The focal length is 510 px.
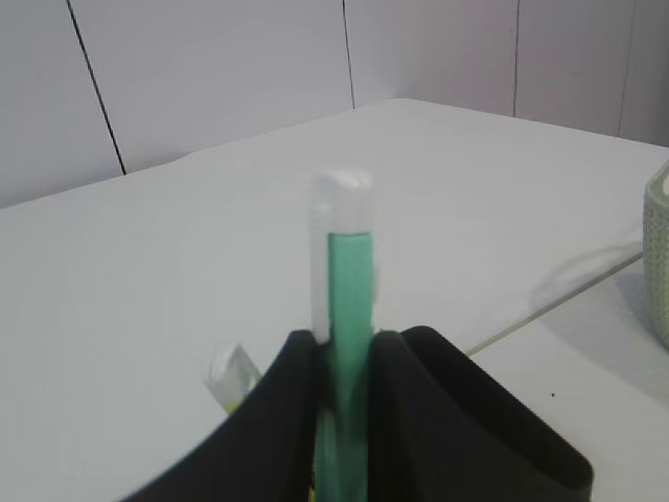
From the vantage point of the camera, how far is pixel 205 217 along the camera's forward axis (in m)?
0.562

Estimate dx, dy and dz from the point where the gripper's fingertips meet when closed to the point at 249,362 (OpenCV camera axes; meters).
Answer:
(-0.028, 0.007, 0.033)

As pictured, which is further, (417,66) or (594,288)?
(417,66)

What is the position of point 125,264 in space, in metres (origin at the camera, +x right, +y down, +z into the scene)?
(-0.196, 0.028, 0.484)

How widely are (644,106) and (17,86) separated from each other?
1.440m

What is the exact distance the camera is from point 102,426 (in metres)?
0.301

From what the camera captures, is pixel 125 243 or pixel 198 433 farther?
pixel 125 243

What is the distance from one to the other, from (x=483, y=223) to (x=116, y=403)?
12.82 inches

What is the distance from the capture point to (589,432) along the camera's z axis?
253 mm

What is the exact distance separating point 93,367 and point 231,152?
475mm

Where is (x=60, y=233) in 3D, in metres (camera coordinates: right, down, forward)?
(-0.304, 0.000, 0.571)

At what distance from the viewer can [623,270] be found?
0.372 metres

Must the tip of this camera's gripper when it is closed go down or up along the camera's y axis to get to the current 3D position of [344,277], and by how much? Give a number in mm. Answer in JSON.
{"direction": "up", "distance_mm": 23}

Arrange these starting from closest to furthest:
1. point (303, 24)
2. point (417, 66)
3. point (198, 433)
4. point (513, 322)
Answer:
point (198, 433) → point (513, 322) → point (303, 24) → point (417, 66)

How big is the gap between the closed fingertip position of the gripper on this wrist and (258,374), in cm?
4.4

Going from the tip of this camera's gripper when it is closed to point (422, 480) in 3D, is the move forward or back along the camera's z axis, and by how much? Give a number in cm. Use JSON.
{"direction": "back", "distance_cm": 5.5}

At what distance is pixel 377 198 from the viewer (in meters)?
0.548

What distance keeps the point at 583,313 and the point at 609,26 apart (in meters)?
1.122

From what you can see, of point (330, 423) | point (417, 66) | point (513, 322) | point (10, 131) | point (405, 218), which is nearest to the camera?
point (330, 423)

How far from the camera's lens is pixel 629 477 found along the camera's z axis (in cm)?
22.9

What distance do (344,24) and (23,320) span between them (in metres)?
0.647

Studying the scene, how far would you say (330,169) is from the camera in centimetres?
61.9

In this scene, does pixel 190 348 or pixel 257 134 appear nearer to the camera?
pixel 190 348

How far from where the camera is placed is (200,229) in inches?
20.97

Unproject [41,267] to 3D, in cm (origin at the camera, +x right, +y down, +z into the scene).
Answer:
(-28.3, 3.2, 50.0)

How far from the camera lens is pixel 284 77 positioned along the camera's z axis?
81.8cm

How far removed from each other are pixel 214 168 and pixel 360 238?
2.077 feet
